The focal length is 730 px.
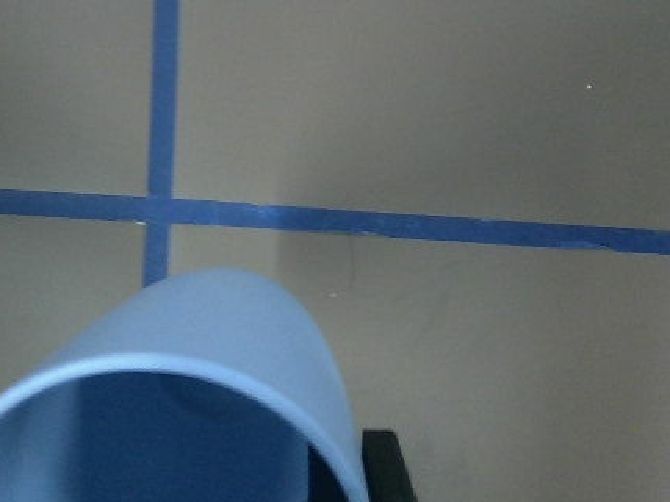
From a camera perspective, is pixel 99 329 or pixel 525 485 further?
pixel 525 485

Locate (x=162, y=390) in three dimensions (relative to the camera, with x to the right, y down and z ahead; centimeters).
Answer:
(-5.0, 4.0, 21.0)

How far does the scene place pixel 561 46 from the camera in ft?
0.918

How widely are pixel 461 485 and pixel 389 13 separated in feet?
0.623

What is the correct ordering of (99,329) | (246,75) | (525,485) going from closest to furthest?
(99,329) < (246,75) < (525,485)

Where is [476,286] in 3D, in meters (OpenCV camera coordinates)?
(0.056, 0.014, 0.291)

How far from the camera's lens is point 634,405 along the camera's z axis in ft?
0.989

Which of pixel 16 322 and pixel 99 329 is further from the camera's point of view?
pixel 16 322

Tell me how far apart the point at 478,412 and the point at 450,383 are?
0.016m

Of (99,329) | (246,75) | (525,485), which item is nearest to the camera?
(99,329)

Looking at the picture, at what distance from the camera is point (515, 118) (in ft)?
0.927

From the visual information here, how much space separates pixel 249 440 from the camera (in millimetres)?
209

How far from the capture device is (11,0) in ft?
0.868

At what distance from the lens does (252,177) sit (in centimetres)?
28.0

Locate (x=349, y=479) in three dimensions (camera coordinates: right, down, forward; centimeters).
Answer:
(0.2, 3.9, 12.7)

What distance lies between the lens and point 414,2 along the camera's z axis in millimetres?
274

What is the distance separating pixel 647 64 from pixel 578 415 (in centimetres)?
14.1

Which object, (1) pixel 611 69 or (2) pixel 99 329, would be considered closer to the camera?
(2) pixel 99 329

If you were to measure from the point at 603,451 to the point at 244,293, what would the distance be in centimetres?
17.5

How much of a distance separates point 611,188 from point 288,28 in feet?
0.459

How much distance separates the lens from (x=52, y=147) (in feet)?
0.897

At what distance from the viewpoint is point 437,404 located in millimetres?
296

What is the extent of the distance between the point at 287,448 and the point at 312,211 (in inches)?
4.17
